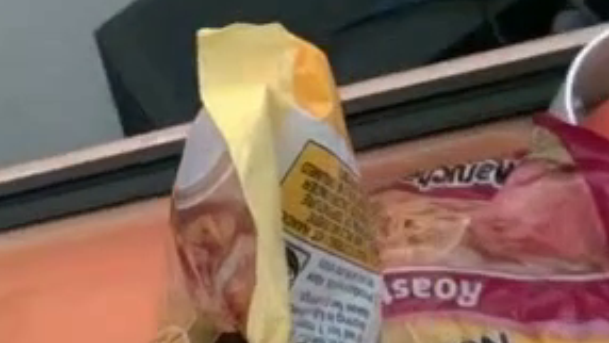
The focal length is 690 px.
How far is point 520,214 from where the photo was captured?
0.214 meters

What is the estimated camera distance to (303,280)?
0.110 m

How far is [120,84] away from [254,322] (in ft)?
2.149

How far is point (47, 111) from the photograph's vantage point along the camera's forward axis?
1183mm

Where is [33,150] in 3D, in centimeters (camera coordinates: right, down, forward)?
(-47.9, -4.0, 116.7)

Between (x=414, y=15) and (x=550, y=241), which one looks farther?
(x=414, y=15)

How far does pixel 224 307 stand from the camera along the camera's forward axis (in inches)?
4.29

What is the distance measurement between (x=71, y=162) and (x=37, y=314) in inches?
2.87

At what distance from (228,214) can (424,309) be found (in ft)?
0.433

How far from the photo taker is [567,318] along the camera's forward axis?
0.205 meters

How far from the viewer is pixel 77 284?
30.1 cm

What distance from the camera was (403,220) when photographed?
0.233 m

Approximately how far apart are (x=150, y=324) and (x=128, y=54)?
471mm

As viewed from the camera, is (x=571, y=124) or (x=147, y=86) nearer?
(x=571, y=124)

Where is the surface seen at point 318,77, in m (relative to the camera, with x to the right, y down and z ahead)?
(0.002, -0.015, 0.116)

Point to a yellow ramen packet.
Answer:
(286, 250)

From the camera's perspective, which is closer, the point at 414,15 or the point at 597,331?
the point at 597,331

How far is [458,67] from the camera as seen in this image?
0.992ft
